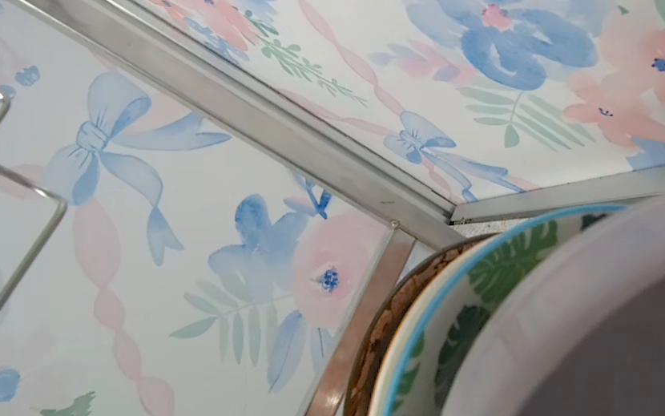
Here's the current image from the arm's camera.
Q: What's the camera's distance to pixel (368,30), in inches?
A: around 16.2in
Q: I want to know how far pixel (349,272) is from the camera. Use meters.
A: around 0.700m
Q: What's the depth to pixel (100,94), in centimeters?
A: around 66.0cm
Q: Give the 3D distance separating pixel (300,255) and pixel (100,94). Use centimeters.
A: around 27.9cm
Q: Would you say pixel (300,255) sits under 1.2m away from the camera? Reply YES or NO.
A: YES
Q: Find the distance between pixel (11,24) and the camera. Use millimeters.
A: around 648mm
